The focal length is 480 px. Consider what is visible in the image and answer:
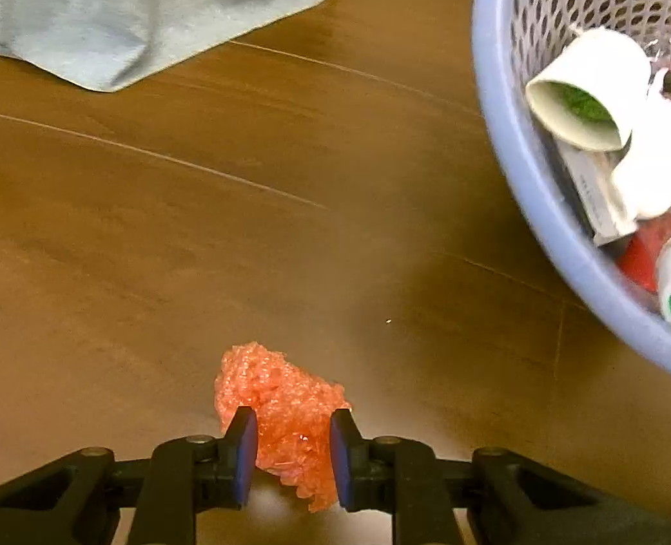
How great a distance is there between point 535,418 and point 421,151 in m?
0.178

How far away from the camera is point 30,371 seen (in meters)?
0.213

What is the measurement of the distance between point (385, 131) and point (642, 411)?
0.238 m

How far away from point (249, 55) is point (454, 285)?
23.3cm

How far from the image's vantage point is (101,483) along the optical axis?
0.076m

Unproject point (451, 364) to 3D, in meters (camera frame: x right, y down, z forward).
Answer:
(0.059, 0.045, 0.235)

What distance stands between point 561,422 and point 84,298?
26.4 cm

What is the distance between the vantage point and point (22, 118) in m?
0.298

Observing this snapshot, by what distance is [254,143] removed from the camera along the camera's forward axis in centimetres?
29.4

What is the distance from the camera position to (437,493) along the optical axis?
0.077 meters

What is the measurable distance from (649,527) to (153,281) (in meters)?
0.240

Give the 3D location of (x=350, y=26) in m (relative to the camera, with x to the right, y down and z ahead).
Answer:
(0.015, -0.212, 0.373)

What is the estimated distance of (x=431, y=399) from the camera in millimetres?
225

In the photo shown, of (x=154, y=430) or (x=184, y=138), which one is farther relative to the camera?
(x=184, y=138)

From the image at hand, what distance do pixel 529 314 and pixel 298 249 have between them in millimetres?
133

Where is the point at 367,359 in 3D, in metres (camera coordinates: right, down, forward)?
(0.016, 0.042, 0.232)

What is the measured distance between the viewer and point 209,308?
9.38 inches

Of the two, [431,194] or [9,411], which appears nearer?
[9,411]

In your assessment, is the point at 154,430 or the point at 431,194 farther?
the point at 431,194

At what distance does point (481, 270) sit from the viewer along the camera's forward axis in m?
0.262

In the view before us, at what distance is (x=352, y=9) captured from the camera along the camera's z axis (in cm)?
38.9
